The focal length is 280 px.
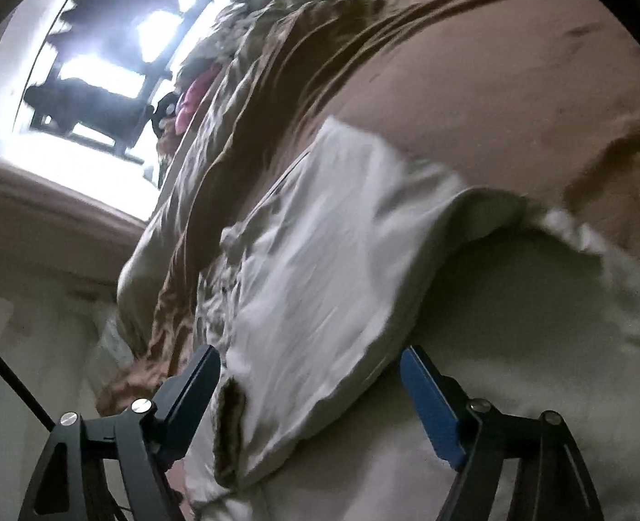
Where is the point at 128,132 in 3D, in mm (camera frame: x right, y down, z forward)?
(-1133, -783, 1324)

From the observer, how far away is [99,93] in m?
1.151

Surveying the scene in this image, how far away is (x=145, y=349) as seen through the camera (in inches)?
38.71

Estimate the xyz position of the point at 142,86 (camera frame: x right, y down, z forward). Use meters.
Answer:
(-1.218, -1.228, 1.449)

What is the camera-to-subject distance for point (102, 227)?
3.848ft

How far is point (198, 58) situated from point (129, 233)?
98.6cm

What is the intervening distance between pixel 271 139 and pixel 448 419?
1.900 feet

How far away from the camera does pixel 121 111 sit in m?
1.263

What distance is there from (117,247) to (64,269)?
0.427 meters

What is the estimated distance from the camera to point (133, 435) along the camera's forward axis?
0.052m

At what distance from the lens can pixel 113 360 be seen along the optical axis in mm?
1002

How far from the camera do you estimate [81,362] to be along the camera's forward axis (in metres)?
1.100

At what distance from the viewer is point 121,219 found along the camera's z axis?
4.100 ft

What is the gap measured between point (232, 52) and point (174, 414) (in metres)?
1.548

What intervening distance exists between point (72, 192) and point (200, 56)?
982 mm

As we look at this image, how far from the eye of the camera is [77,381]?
99.0 centimetres

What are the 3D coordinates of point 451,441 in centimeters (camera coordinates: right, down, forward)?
(3.8, 5.0, 6.3)
